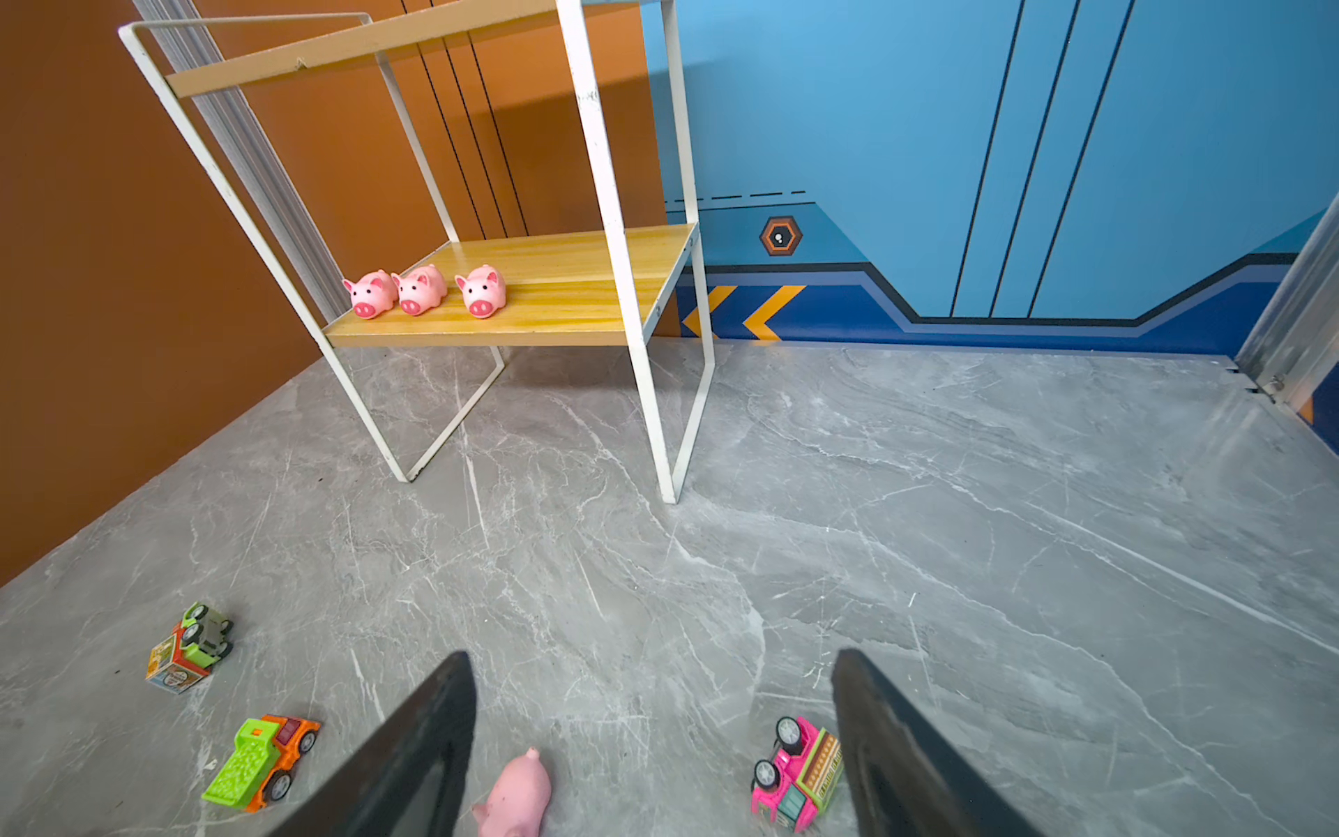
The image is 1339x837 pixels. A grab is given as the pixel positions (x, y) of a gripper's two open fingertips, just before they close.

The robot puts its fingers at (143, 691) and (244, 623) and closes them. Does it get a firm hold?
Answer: Yes

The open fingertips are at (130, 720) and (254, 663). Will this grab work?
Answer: No

